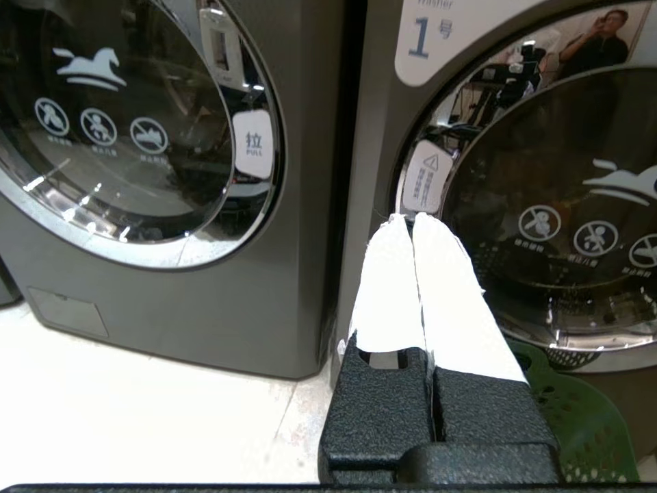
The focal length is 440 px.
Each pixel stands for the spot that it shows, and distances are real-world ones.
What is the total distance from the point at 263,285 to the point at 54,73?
430mm

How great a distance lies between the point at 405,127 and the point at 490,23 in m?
0.146

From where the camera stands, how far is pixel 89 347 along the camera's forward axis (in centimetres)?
105.7

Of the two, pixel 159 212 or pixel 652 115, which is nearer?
pixel 652 115

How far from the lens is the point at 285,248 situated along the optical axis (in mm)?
748

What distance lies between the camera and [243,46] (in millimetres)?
550

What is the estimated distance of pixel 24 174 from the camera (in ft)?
2.520

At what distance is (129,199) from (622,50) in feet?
2.331

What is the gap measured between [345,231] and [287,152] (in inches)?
6.08

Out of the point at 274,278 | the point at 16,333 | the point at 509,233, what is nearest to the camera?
the point at 509,233

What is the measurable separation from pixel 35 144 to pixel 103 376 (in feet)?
1.684

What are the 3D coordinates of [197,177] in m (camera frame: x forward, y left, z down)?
(0.700, 0.196, -0.104)

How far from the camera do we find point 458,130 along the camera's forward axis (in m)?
0.514

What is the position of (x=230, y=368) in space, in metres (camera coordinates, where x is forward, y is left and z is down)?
(1.003, 0.210, 0.267)

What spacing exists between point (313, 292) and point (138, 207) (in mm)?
323

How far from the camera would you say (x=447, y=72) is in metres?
0.478

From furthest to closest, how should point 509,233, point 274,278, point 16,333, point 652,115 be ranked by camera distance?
point 16,333, point 274,278, point 509,233, point 652,115

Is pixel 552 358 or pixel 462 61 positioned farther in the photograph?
pixel 552 358

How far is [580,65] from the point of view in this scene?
17.11 inches

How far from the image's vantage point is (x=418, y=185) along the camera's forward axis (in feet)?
1.881

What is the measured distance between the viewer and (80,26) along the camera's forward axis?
59.4 cm

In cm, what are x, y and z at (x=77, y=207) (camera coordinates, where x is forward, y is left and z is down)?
(78.8, 41.5, -6.4)
